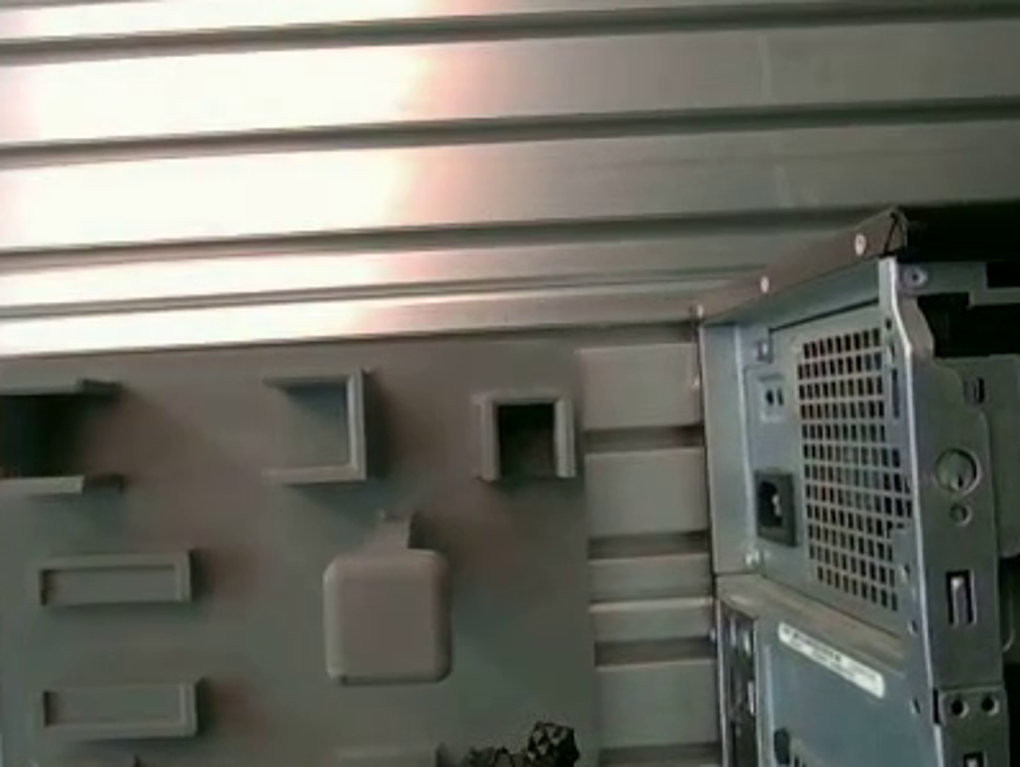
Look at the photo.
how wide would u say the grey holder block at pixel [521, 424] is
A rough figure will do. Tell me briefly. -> Probably around 0.03 m.
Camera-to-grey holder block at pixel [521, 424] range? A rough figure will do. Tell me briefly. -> 0.36 m from the camera.
